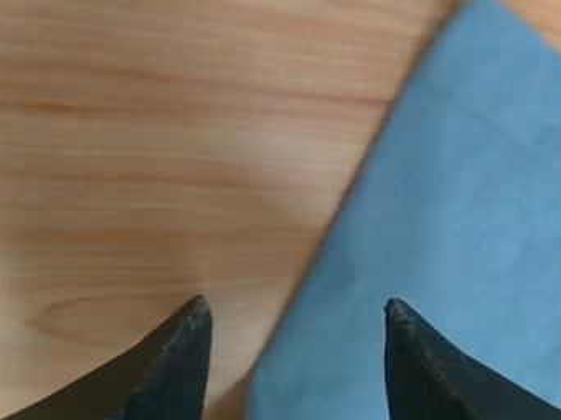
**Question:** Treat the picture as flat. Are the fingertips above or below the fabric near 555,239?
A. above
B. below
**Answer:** B

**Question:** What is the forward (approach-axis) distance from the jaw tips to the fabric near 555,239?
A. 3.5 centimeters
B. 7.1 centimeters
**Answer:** A

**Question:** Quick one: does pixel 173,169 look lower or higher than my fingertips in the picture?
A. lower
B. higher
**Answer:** B

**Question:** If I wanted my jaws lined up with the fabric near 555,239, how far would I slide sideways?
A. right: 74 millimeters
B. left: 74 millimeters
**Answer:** A

